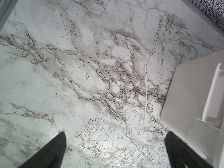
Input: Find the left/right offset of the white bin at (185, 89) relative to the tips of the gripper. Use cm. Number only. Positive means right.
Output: +18.1
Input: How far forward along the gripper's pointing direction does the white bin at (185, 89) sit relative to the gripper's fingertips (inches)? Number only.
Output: 6.1
